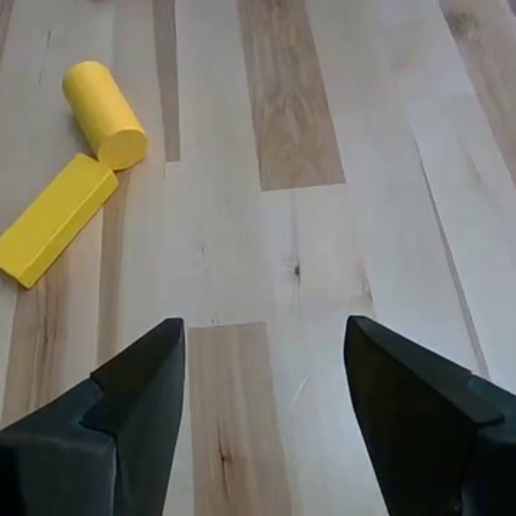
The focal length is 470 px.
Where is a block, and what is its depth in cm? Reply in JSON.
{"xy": [32, 242], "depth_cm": 23.2}
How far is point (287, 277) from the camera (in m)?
0.231
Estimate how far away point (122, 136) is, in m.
0.246
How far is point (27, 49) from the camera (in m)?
0.317
